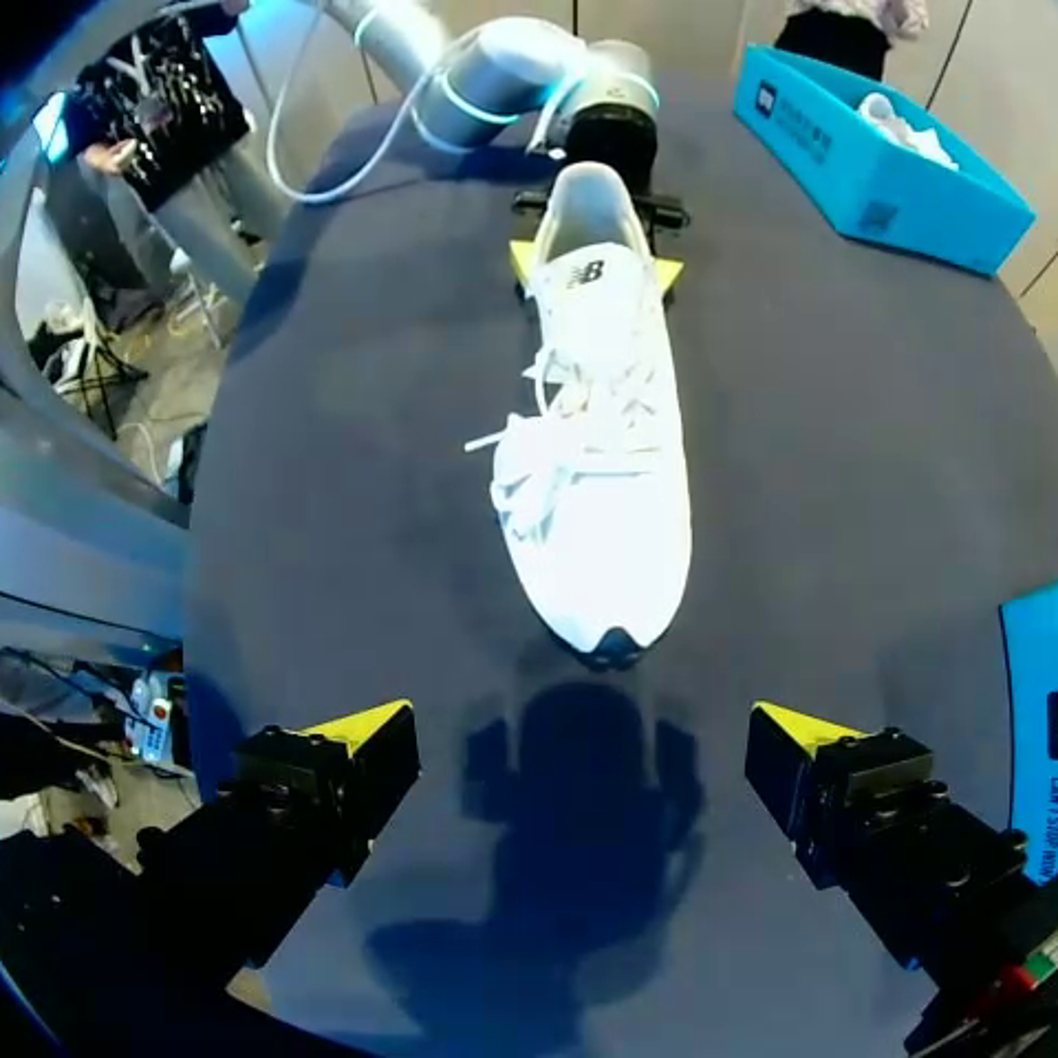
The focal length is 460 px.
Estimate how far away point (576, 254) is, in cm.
21.2
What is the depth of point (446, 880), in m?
0.22
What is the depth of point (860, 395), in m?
0.31
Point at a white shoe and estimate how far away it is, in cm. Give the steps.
Position in the image: (589, 497)
Edges: (507, 424), (676, 406)
Apparent span = sqrt((676 - 507)**2 + (424 - 406)**2) = 170 px
Physical span ~ 8.2 cm
Distance = focal length * physical span / apparent span = 460 * 8.2 / 170 = 22.2 cm
